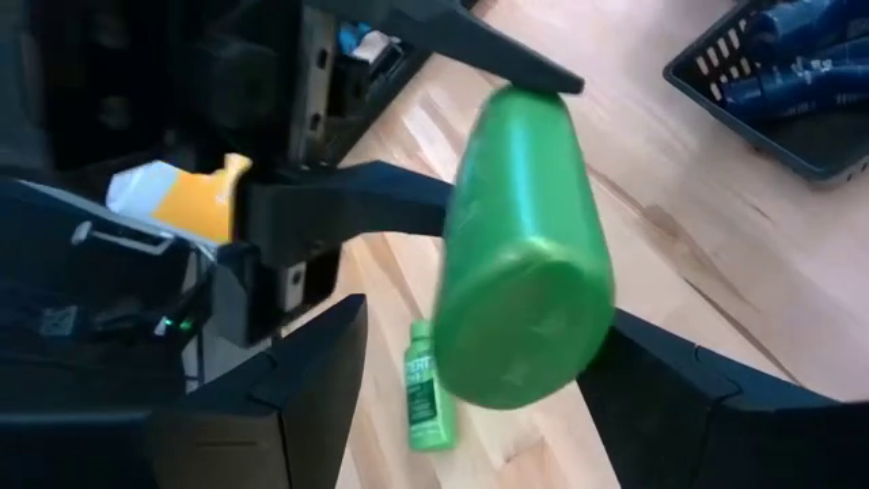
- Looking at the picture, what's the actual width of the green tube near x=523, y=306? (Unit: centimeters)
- 2.9cm
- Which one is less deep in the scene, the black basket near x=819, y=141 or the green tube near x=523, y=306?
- the green tube
